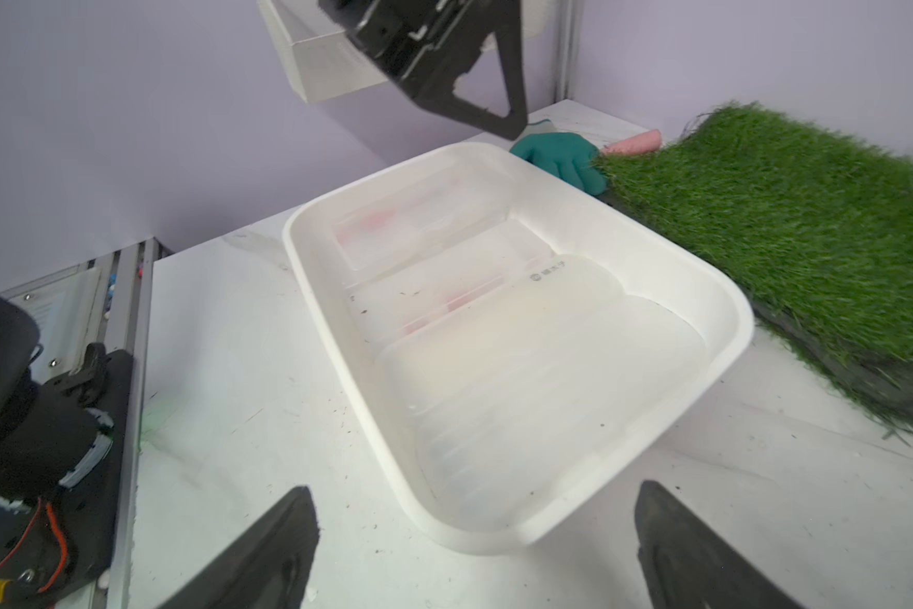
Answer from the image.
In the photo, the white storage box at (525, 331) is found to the right of the gripper.
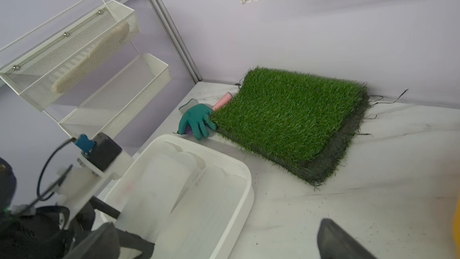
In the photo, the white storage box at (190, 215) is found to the left of the gripper.
